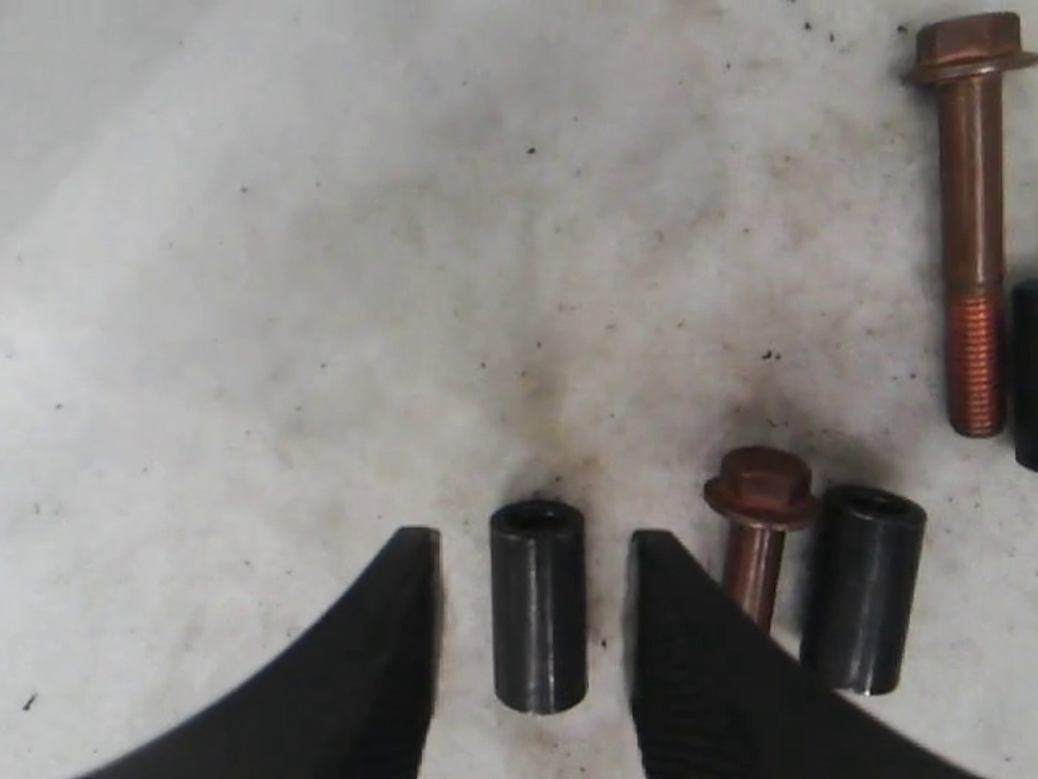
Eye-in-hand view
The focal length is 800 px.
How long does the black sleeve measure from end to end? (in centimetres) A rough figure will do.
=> 4 centimeters, roughly.
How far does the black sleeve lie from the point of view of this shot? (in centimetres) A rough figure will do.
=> I'd say 14 centimeters.
